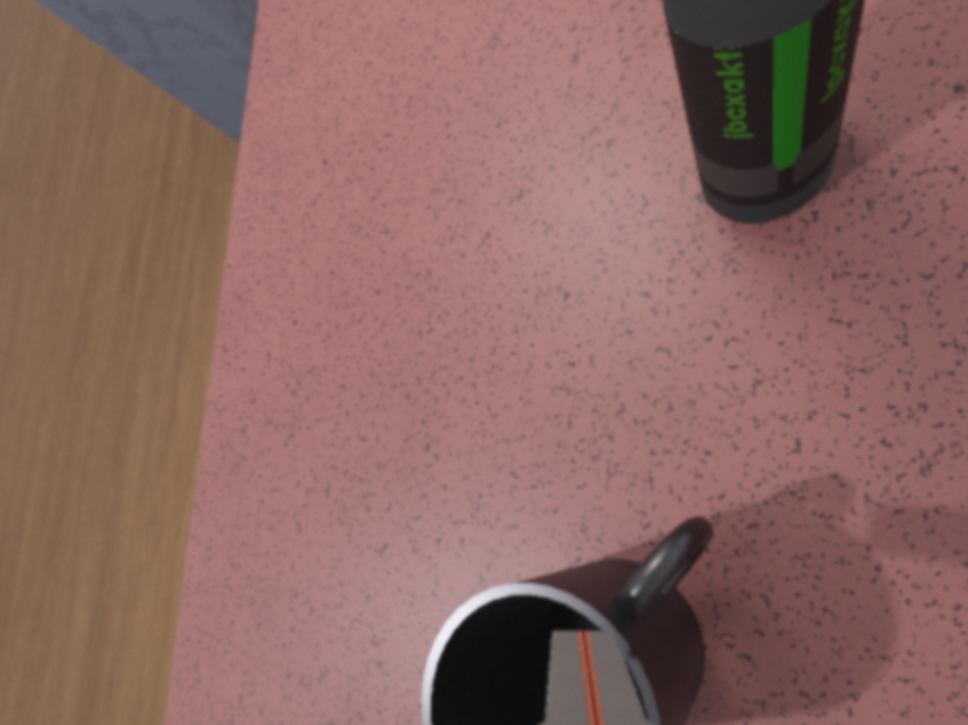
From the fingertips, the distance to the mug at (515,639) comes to 9.9 cm.
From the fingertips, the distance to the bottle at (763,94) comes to 18.2 cm.
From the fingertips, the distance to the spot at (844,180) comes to 23.1 cm.
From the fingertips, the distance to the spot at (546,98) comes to 31.0 cm.
